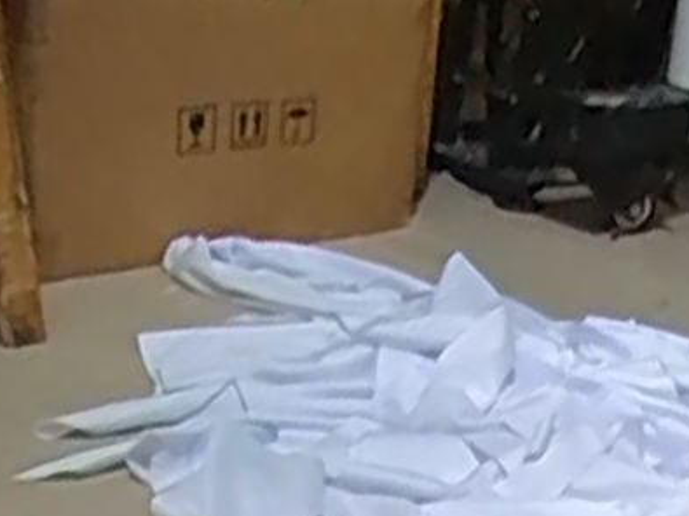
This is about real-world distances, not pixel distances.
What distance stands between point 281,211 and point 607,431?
558 millimetres

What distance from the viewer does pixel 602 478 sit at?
2.639 feet

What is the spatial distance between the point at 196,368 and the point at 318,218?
42.5cm

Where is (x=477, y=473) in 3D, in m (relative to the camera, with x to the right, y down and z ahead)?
(0.079, 0.129, 0.814)

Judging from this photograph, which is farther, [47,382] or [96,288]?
[96,288]

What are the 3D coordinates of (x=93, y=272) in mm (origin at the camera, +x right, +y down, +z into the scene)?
(-211, 13, 1190)

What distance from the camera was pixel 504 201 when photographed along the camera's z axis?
1.498m

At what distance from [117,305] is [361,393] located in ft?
0.999

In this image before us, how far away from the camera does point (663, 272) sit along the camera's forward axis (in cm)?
159.9

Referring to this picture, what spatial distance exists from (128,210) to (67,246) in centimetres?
6.7

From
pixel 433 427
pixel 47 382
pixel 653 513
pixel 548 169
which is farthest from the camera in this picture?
pixel 548 169

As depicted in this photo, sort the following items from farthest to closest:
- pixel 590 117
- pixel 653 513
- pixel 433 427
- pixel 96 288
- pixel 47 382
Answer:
1. pixel 590 117
2. pixel 96 288
3. pixel 47 382
4. pixel 433 427
5. pixel 653 513

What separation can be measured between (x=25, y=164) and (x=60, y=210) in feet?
0.247

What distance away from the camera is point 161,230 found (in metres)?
1.249

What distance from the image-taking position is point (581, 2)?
1485 mm

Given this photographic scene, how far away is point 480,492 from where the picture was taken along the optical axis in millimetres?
796

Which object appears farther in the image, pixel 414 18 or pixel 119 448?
pixel 414 18

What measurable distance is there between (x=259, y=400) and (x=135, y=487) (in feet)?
0.374

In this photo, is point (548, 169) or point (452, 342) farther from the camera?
point (548, 169)

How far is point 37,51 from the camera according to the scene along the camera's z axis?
1.018m

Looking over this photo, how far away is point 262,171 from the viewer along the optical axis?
4.229 ft

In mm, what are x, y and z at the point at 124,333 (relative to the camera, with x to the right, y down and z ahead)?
(-175, 61, 1120)

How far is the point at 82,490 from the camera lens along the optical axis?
83.9cm
